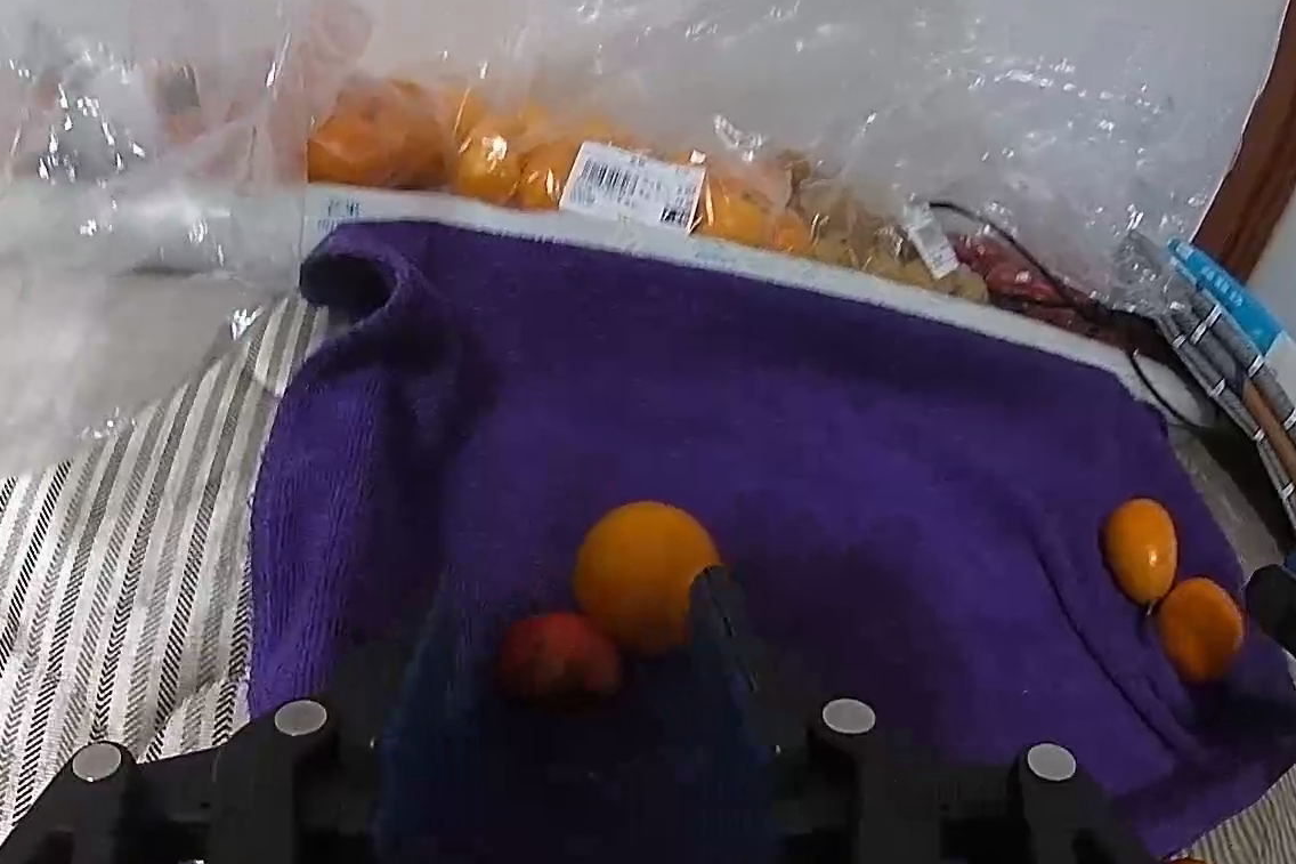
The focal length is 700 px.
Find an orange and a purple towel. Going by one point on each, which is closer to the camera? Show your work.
Orange: pixel (638, 568), depth ≈ 14.5 cm
Purple towel: pixel (904, 491), depth ≈ 22.1 cm
Depths: 14.5 < 22.1
Answer: orange
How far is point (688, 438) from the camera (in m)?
0.215
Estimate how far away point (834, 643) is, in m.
0.171
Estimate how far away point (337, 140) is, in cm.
26.0
